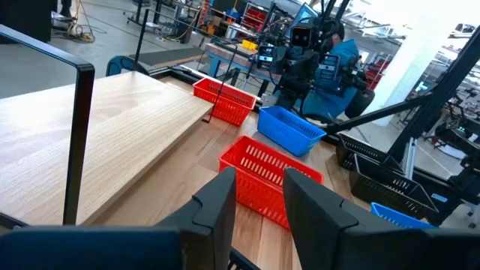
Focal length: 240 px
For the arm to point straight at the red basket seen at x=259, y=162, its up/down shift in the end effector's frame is 135 millimetres down.
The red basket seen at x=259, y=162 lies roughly 326 millimetres from the fingertips.
